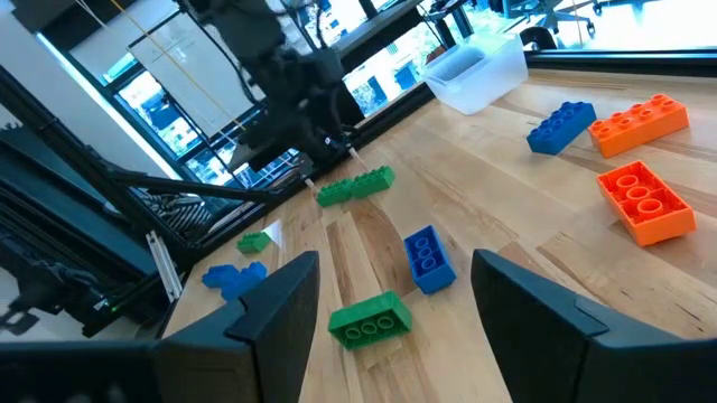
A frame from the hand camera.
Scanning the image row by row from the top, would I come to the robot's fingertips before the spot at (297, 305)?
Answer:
yes
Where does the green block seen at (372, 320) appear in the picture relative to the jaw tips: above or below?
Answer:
below
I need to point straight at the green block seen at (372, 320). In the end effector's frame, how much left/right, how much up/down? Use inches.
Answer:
left by 0.2 / down by 5.5
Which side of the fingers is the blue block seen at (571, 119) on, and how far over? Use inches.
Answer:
right by 7.9
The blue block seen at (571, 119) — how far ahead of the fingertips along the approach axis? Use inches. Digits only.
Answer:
11.2
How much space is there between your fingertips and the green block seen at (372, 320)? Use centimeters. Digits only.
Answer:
20.5
